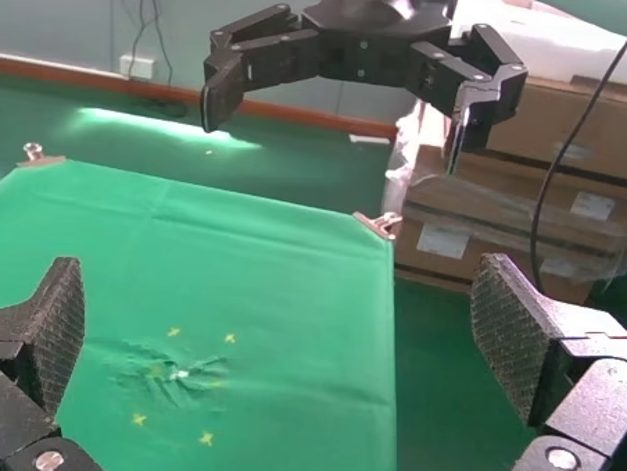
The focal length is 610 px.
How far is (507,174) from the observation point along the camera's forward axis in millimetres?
1858

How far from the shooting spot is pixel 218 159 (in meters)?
2.65

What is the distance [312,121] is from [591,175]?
1632 millimetres

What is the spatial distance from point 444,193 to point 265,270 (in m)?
1.27

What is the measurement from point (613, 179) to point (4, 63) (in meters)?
2.92

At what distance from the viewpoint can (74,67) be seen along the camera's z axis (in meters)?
3.09

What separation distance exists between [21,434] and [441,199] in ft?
6.27

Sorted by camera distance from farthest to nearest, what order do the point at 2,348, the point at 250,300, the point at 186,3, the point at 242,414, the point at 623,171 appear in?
the point at 186,3 > the point at 623,171 > the point at 250,300 > the point at 242,414 > the point at 2,348

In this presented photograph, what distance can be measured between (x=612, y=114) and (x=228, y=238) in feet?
4.36

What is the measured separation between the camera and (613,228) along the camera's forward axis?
6.256 feet

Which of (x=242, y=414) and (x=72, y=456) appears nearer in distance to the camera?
(x=72, y=456)

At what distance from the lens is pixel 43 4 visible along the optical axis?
2.93m

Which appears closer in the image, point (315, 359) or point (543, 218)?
point (315, 359)

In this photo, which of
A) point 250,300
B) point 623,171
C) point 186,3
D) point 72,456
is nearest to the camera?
point 72,456

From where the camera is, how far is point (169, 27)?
293.7cm

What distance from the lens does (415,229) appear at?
201.5cm

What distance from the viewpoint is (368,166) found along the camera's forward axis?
2814mm

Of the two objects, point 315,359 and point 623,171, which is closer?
point 315,359

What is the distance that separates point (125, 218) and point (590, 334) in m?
0.75

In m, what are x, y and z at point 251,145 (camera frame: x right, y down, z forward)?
(-0.295, -0.422, 2.819)

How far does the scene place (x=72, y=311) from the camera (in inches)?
5.46

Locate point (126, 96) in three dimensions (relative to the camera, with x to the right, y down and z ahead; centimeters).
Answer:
(-98.4, -73.1, 309.2)

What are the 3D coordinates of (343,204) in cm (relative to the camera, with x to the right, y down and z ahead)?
(11.3, -12.4, 249.3)
